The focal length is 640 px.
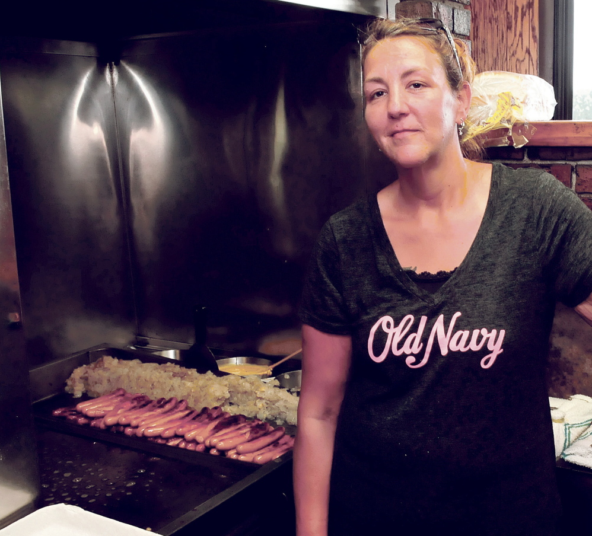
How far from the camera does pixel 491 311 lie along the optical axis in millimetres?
1293

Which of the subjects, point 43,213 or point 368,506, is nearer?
point 368,506

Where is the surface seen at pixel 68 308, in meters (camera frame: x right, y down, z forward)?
(-1.11, 0.20, 3.12)

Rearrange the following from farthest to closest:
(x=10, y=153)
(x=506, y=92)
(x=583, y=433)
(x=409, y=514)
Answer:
(x=10, y=153)
(x=506, y=92)
(x=583, y=433)
(x=409, y=514)

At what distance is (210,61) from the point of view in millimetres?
2974

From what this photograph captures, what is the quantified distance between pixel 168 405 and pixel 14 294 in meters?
1.06

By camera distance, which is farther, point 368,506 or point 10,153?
point 10,153

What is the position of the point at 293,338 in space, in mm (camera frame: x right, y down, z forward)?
(-12, 331, 2984)

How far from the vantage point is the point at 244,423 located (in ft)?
7.48

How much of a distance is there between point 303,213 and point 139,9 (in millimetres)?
1078

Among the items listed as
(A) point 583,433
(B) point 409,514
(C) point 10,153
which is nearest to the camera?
(B) point 409,514

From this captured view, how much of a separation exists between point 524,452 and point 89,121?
105 inches

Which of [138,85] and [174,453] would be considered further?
[138,85]

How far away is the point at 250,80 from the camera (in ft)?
9.43

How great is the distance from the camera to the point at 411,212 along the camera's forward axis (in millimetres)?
1446

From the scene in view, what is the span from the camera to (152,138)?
3.26 meters

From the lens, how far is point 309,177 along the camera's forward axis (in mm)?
2799

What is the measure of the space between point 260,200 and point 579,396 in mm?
1569

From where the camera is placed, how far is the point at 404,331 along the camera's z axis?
1334mm

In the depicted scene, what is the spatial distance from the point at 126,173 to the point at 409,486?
2534mm

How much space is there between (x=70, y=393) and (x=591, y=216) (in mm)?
2243

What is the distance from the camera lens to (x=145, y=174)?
10.9ft

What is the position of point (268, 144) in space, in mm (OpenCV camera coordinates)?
(-124, -555, 2887)
